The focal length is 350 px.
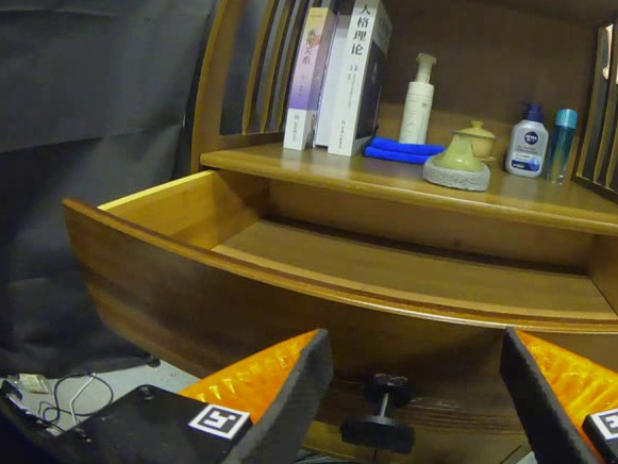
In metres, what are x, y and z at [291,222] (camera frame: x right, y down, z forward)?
(-0.026, -0.014, 0.510)

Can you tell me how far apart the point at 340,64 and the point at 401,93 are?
193 millimetres

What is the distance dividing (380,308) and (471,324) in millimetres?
42

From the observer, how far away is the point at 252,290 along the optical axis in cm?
17.7

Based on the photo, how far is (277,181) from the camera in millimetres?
504

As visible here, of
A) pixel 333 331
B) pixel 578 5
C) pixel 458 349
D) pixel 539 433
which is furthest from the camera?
pixel 578 5

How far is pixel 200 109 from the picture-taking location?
360 millimetres

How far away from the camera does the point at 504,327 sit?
0.439 feet

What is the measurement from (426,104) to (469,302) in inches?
13.98

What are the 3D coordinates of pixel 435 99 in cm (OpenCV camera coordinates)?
(22.0, -28.0, 56.6)

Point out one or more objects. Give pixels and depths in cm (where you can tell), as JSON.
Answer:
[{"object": "knob", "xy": [379, 414]}, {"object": "drawer", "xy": [416, 303], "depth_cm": 15.4}]

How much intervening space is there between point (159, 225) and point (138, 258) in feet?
0.379

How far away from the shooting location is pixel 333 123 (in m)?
0.458

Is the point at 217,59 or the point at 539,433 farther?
the point at 217,59

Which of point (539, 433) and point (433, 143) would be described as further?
point (433, 143)

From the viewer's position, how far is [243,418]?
8.2 cm

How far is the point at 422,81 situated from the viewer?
486 millimetres

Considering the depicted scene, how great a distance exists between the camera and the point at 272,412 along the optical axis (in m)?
0.091
